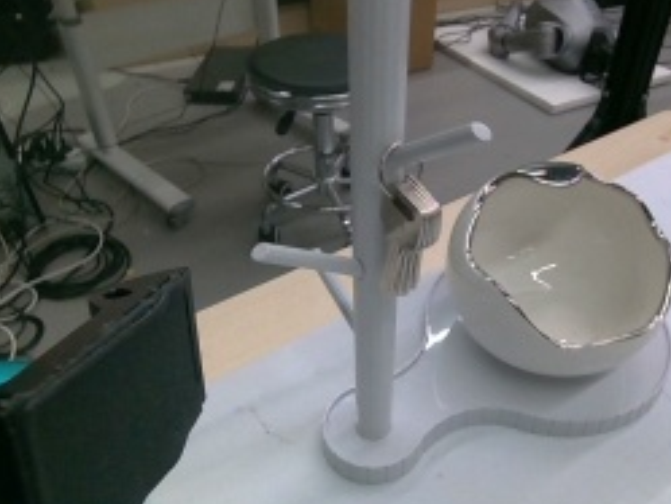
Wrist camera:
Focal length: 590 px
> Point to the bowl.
(564, 289)
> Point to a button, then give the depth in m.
not in frame
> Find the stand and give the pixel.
(373, 208)
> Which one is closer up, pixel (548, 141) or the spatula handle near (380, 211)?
no spatula handle in this image
